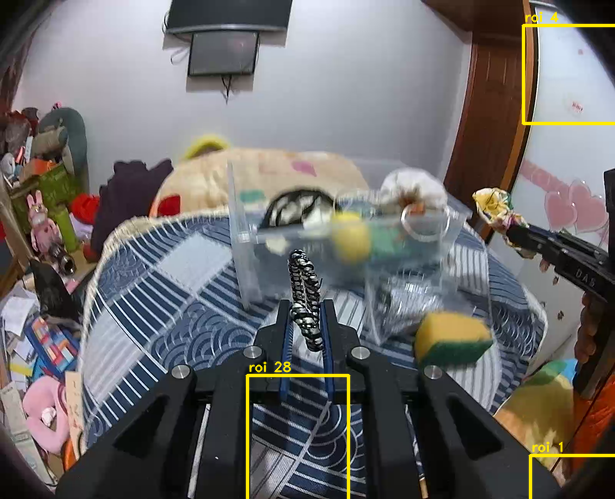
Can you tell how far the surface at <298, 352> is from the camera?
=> Around 6.7 inches.
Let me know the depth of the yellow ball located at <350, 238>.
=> Around 7.3 inches.
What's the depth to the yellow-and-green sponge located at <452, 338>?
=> Around 5.4 inches.
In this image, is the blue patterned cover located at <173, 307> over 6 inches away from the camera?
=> Yes.
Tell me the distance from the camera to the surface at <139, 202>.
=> Around 20.9 inches.
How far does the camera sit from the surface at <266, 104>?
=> Around 49.8 inches.
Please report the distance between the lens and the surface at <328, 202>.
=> Around 11.1 inches.
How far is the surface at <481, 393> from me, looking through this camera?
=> Around 5.0 inches.
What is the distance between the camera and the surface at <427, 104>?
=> Around 61.4 inches.
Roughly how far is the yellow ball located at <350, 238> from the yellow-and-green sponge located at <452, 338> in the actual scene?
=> Around 4.4 inches.
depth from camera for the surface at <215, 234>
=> Around 10.9 inches.
